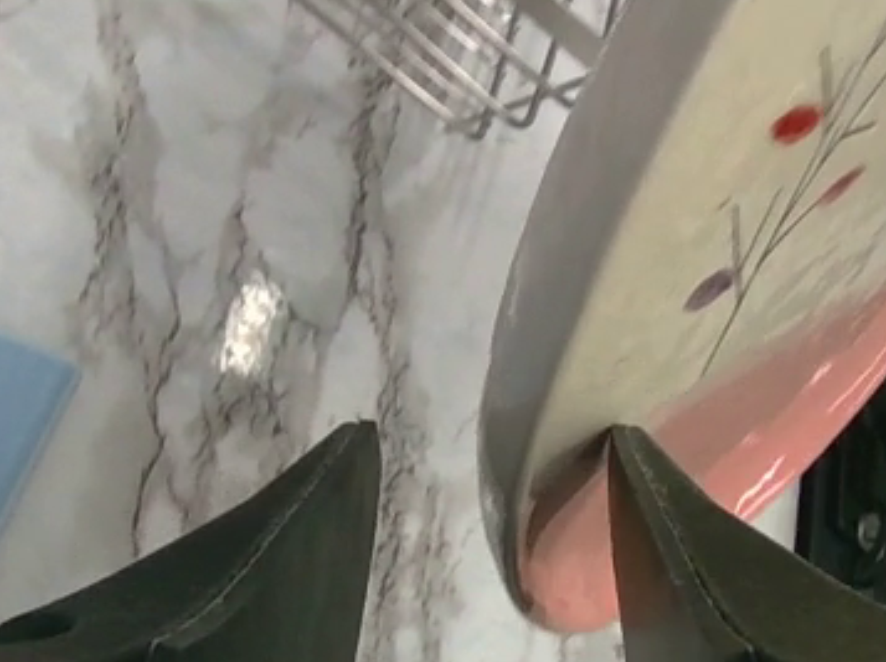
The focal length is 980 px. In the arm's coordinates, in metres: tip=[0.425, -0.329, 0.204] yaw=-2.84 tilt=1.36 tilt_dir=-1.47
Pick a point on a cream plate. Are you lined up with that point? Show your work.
Cream plate: at (678, 316)
Spot straight below the gripper: (76, 582)
Offset right in the image ≈ 0.006 m
Offset up in the image ≈ 0.013 m
Image right, in the arm's axes = (cos(yaw), sin(yaw)) = (cos(-2.84), sin(-2.84)) = (-0.955, -0.297)
Image up, in the arm's axes = (-sin(yaw), cos(yaw)) = (0.297, -0.955)
Move = offset right × image right + offset up × image up = 0.006 × (-0.955, -0.297) + 0.013 × (0.297, -0.955) = (-0.002, -0.014) m
Goal = tip + move = (0.425, -0.329) + (-0.002, -0.014) = (0.423, -0.343) m
Length of the move = √((-0.002)² + (-0.014)²) = 0.014 m
Lined up (within 0.02 m)? 0.014 < 0.02, so yes
